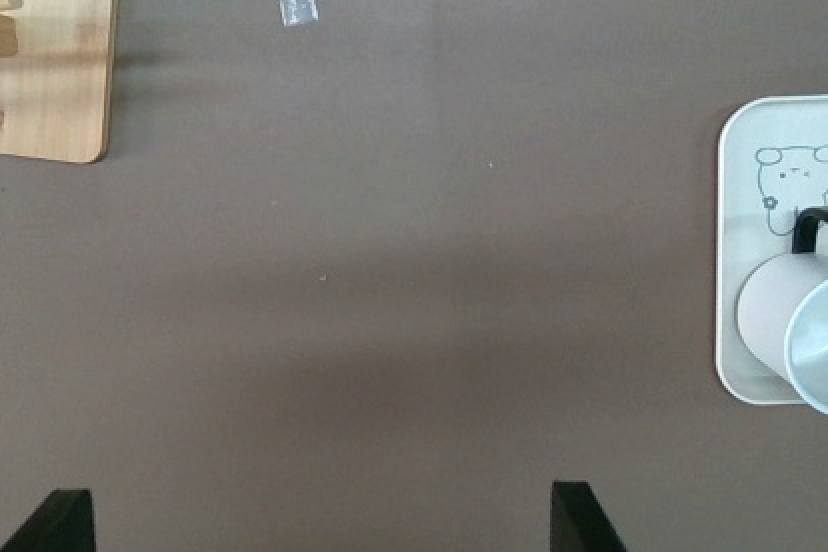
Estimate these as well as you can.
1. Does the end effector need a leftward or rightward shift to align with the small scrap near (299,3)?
left
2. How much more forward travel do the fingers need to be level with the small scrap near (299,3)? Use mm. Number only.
385
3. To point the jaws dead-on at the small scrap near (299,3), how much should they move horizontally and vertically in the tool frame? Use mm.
44 to the left and 172 up
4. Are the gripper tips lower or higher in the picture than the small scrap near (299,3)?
lower
